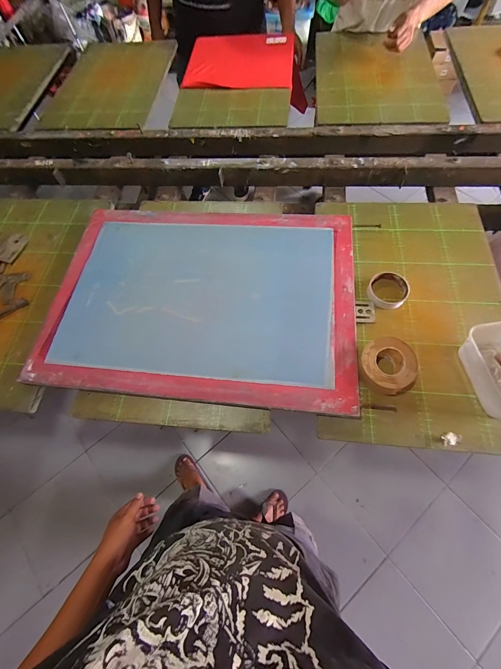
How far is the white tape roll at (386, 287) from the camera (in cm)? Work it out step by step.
Edges: (366, 291), (410, 291)
Real size: about 9.7 cm
Size in the image = 410 - 366 = 44 px
Focal length: about 280 px
Distance from the camera = focal length * real size / size in the image = 280 * 9.7 / 44 = 61.7 cm
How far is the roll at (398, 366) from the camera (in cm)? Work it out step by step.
Edges: (359, 366), (418, 366)
Real size: about 11.3 cm
Size in the image = 418 - 359 = 59 px
Distance from the camera = focal length * real size / size in the image = 280 * 11.3 / 59 = 53.6 cm
